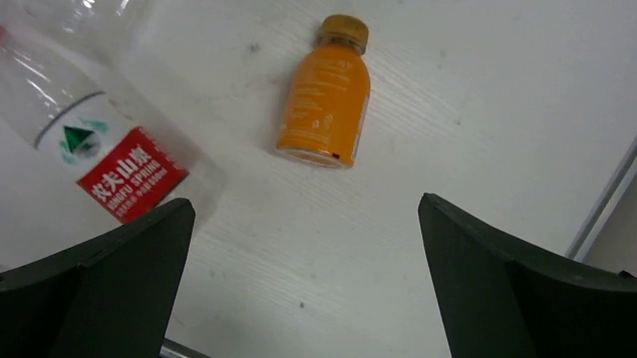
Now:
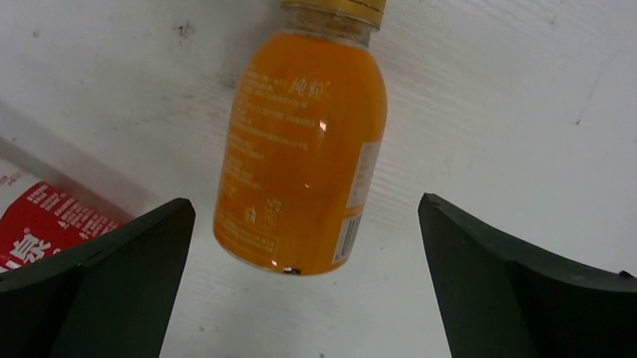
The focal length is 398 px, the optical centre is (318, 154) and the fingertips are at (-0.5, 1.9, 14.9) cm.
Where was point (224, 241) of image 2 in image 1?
[292, 142]
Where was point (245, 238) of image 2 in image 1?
[310, 136]
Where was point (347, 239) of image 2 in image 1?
[356, 147]
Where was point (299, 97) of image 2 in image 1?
[342, 67]
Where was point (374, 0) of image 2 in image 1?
[364, 37]
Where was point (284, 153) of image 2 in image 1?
[335, 92]
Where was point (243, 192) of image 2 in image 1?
[311, 113]
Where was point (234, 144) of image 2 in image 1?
[304, 92]
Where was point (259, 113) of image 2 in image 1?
[322, 74]
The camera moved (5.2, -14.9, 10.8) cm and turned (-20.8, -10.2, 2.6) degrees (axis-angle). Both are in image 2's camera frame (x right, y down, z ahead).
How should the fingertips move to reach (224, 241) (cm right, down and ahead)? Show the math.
In image 1: (292, 142)
Lens distortion: small
With the camera's turn undone = (292, 142) rotated by (20.8, 10.2, -2.6) degrees = (361, -12)
Disparity in y = -12 - 241 = -253 px
Pixels from centre = -12 - 154 = -166 px
Depth = (focal length · move down - pixels from centre · move ahead) / disparity = (398 · (-14.9) - (-166) · 10.8) / (-253) = (-5930.2 - (-1792.8)) / (-253) = -4137.4 / (-253) = 16.4 cm
Right of the camera = (x - centre x) · depth / focal length = (224 - 318) · 16.4 / 398 = -3.9 cm
Down from the camera = (y - centre y) · depth / focal length = (241 - 154) · 16.4 / 398 = 3.6 cm
From the fingertips = (right, down, depth) - fingertips = (-3.9, 3.6, 16.4) - (-0.5, 1.9, 14.9) = (-3.4, 1.7, 1.5) cm
Would the fingertips close on that exact spot? no
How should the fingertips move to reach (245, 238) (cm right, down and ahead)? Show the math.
In image 1: (310, 136)
Lens distortion: small
With the camera's turn undone = (310, 136) rotated by (20.8, 10.2, -2.6) degrees = (380, -21)
Disparity in y = -21 - 238 = -259 px
Pixels from centre = -21 - 154 = -175 px
Depth = (focal length · move down - pixels from centre · move ahead) / disparity = (398 · (-14.9) - (-175) · 10.8) / (-259) = (-5930.2 - (-1890)) / (-259) = -4040.2 / (-259) = 15.6 cm
Right of the camera = (x - centre x) · depth / focal length = (245 - 318) · 15.6 / 398 = -2.9 cm
Down from the camera = (y - centre y) · depth / focal length = (238 - 154) · 15.6 / 398 = 3.3 cm
From the fingertips = (right, down, depth) - fingertips = (-2.9, 3.3, 15.6) - (-0.5, 1.9, 14.9) = (-2.4, 1.4, 0.7) cm
Would the fingertips close on that exact spot? maybe
